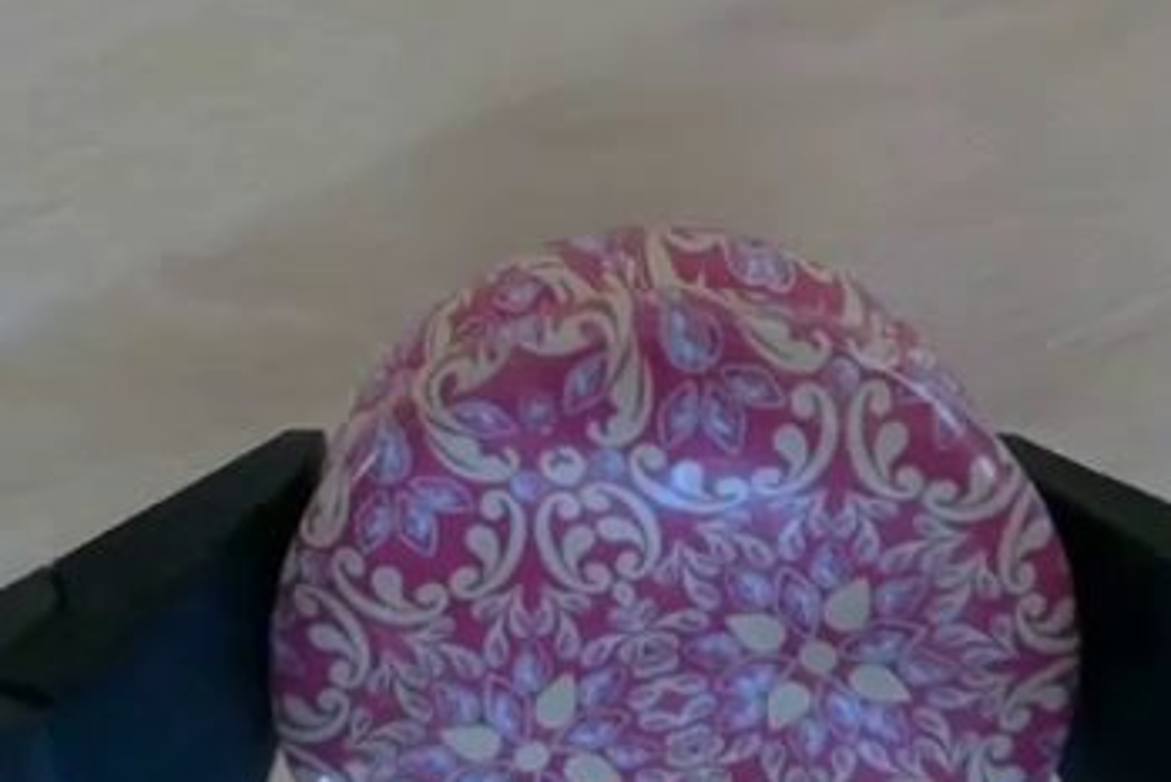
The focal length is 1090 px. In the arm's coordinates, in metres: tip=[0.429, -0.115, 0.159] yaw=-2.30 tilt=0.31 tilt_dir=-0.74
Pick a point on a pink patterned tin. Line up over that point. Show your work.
Pink patterned tin: pixel (672, 578)
Going straight down, the gripper lands at: (665, 483)
Gap right in the picture: about -0.003 m
Gap up in the picture: about 0.000 m
Picture right, in the arm's axes = (cos(yaw), sin(yaw)) = (cos(-2.30), sin(-2.30)) = (-0.666, -0.746)
Picture up, in the arm's axes = (-sin(yaw), cos(yaw)) = (0.746, -0.666)
Move = gap right * picture right + gap up * picture up = -0.003 * (-0.666, -0.746) + 0.000 * (0.746, -0.666) = (0.002, 0.002) m
New position = tip + move = (0.429, -0.115) + (0.002, 0.002) = (0.431, -0.113) m
Distance to move = sqrt(0.002^2 + 0.002^2) = 0.003 m
Lined up already (within 0.02 m)? 0.003 < 0.02, so yes
